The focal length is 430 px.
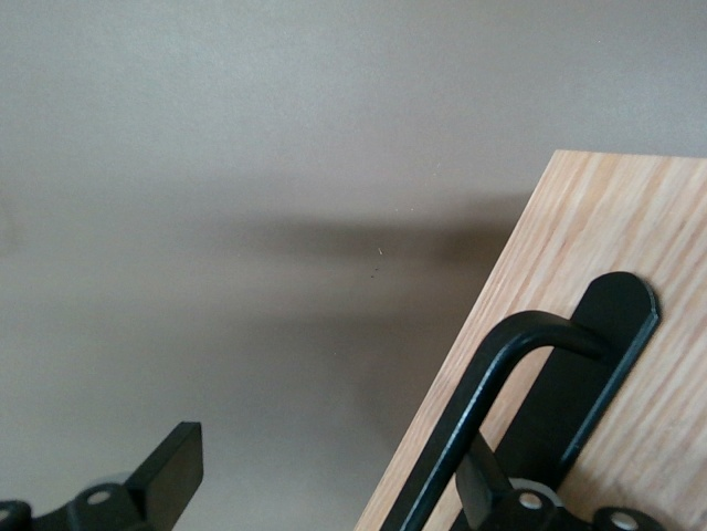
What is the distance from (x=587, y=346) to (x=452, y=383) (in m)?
0.085

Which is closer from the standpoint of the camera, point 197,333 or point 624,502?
point 624,502

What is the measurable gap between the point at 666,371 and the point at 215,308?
0.329 m

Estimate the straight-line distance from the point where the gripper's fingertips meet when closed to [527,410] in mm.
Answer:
74

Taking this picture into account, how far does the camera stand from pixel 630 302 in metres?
0.131

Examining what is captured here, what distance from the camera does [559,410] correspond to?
0.139 m

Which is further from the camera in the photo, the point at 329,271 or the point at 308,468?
the point at 308,468

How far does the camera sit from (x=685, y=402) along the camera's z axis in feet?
0.373

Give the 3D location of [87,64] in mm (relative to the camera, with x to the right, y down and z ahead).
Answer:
(-194, -149, 307)

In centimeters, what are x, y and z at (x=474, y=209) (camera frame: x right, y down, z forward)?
(10.2, -5.4, 37.2)

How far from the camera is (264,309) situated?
0.379 meters

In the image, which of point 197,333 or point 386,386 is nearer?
point 197,333

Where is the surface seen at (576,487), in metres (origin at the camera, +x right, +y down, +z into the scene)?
(0.067, 0.066, 0.131)

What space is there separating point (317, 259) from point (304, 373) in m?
0.112

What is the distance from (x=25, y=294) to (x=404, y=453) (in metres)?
0.334

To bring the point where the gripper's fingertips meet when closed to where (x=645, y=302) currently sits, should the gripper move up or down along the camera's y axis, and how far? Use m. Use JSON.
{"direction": "up", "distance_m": 0.043}

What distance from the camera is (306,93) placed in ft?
1.080

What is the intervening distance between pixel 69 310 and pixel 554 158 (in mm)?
381

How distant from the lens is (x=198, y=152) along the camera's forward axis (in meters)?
0.333

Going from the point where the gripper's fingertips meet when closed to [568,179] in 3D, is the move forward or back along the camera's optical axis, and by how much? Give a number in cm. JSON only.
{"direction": "forward", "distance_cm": 1.9}

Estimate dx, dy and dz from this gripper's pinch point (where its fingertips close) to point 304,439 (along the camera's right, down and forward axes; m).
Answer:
(-0.040, 0.115, 0.262)

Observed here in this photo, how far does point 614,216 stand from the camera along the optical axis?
0.503 feet

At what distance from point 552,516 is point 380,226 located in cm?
28.8

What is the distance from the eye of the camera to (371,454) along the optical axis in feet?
1.442

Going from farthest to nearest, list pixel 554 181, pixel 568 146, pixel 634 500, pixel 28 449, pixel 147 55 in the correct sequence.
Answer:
1. pixel 28 449
2. pixel 568 146
3. pixel 147 55
4. pixel 554 181
5. pixel 634 500

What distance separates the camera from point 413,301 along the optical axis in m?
0.392

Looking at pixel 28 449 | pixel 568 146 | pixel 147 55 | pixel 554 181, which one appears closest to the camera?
pixel 554 181
